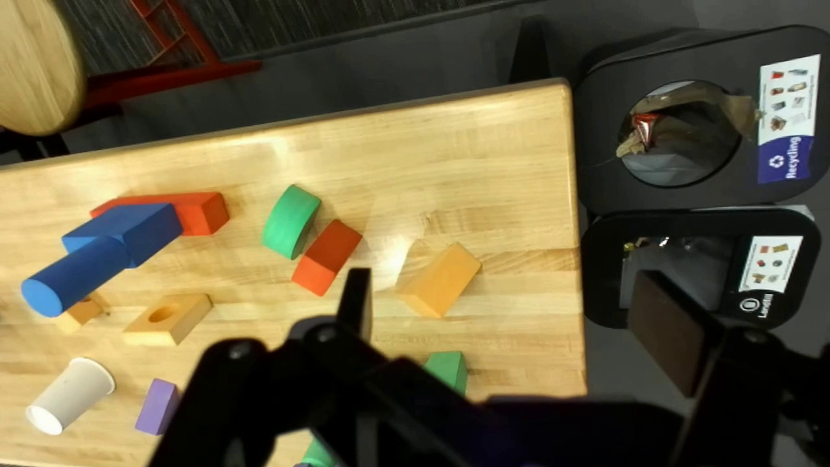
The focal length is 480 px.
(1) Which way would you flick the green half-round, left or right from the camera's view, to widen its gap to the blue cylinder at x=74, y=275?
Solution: Right
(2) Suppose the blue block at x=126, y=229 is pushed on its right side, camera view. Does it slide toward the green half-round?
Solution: No
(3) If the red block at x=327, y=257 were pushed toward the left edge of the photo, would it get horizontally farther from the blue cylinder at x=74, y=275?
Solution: No
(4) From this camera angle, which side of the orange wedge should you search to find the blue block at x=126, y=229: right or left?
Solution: Left
